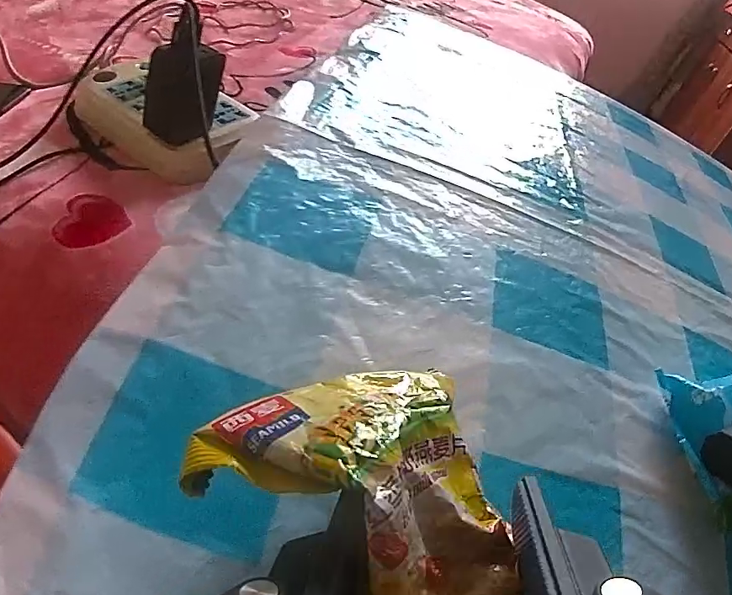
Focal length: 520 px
Seen from the camera, the surface at [514, 107] lies at a depth of 14.5 inches.
Between the surface at [66, 174] and the surface at [554, 3], the lens is nearest to the surface at [66, 174].
Measured point to point, the surface at [78, 184] and the surface at [554, 3] are 101.2 inches apart.
The camera sees the surface at [713, 198] at a depth of 15.8 inches.
From the surface at [713, 198] to the surface at [66, 174] it is 21.7 inches.
